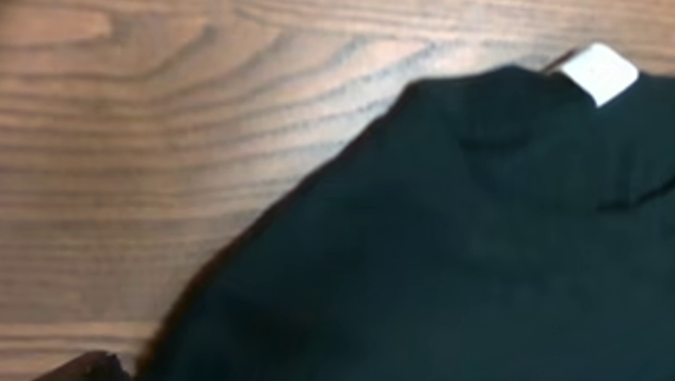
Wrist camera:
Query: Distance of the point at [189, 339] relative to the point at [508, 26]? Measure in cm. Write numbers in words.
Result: nineteen centimetres
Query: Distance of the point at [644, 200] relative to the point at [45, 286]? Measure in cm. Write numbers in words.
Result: twenty-six centimetres
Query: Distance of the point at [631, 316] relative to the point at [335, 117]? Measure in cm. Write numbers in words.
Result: seventeen centimetres
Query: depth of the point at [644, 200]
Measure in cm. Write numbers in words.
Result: thirty-one centimetres
